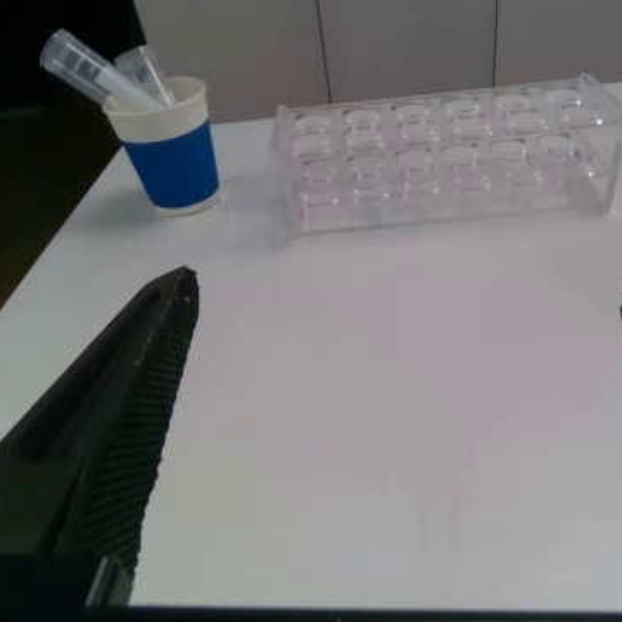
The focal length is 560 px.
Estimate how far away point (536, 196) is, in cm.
41.0
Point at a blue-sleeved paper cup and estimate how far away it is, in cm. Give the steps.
Position in the image: (166, 135)
Opposite edges: (158, 111), (193, 212)
Size in the image = √((193 - 158)² + (212 - 111)²) = 107 px
True size ≈ 8.5 cm
Distance from the camera = focal length · true size / size in the image = 560 · 8.5 / 107 = 44.5 cm
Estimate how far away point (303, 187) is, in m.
0.40
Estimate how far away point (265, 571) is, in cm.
23.3
